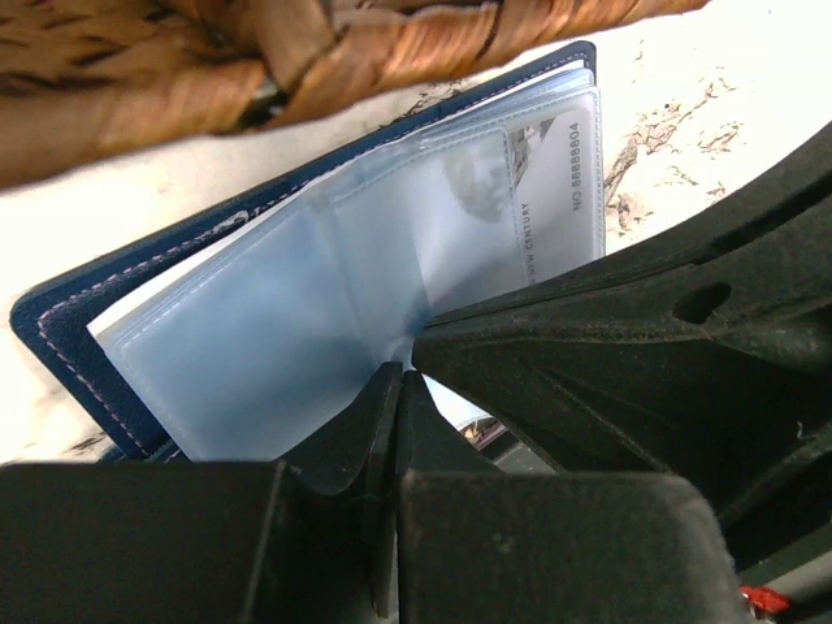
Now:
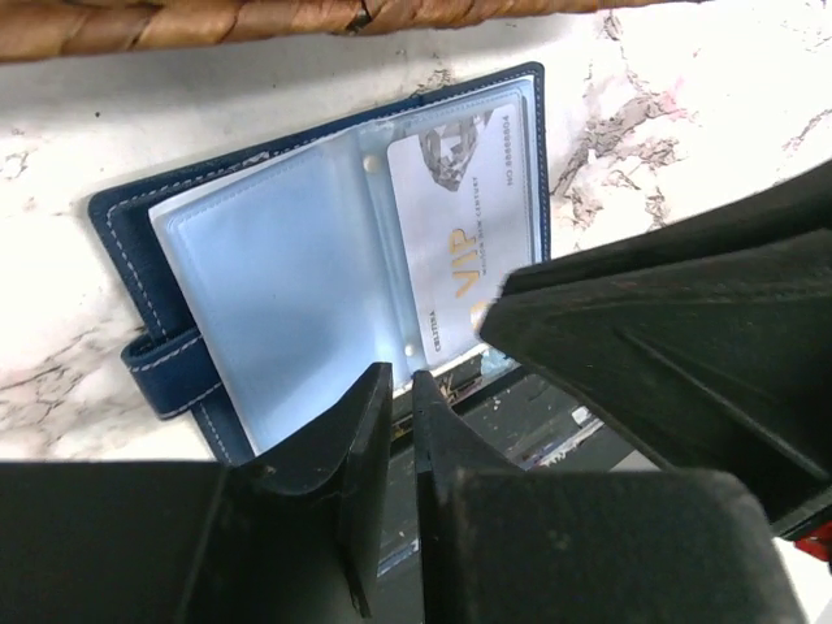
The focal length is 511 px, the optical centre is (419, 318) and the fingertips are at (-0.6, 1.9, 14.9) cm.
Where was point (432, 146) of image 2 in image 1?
[463, 170]
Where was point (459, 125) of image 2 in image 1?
[503, 141]
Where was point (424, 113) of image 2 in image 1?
[448, 129]
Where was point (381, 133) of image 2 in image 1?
[392, 162]
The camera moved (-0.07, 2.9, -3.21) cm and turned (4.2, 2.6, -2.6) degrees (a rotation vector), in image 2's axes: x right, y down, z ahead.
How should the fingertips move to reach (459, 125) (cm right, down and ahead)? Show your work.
Match in image 1: (503, 141)
Lens distortion: small
With the camera's turn undone = (503, 141) rotated by (-4.2, -2.6, 2.6) degrees = (485, 186)
Disparity in y = 186 - 125 = 61 px
Pixels from centre = 186 - 318 = -132 px
Depth = (focal length · move down - pixels from centre · move ahead) / disparity = (511 · 2.9 - (-132) · (-3.21)) / 61 = (1481.9 - 423.72) / 61 = 1058.18 / 61 = 17.3 cm
Right of the camera = (x - centre x) · depth / focal length = (459 - 419) · 17.3 / 511 = 1.4 cm
Down from the camera = (y - centre y) · depth / focal length = (125 - 318) · 17.3 / 511 = -6.5 cm
From the fingertips = (right, down, depth) - fingertips = (1.4, -6.5, 17.3) - (-0.6, 1.9, 14.9) = (2.0, -8.4, 2.4) cm
Between the fingers? no
